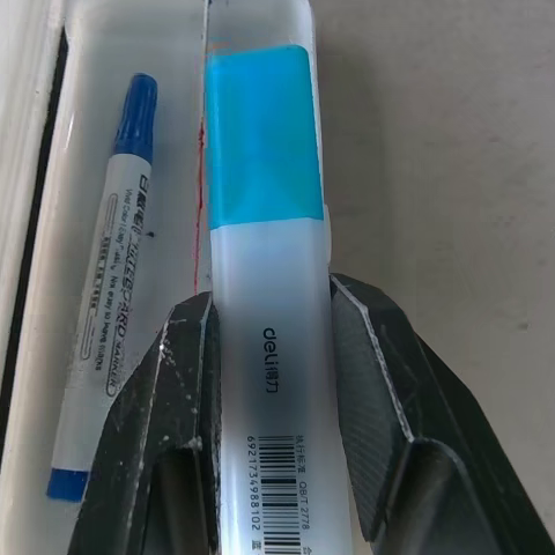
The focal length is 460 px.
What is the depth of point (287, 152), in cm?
10.0
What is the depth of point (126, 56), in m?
0.160
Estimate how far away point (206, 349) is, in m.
0.076
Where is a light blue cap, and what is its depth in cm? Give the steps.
Pixel: (263, 150)
Opposite edges: (208, 140), (314, 131)
Span in pixels = sqrt((314 - 208)^2 + (140 - 131)^2) = 106 px
True span: about 2.4 cm
Depth = focal length * true span / span in pixels = 460 * 2.4 / 106 = 10.4 cm
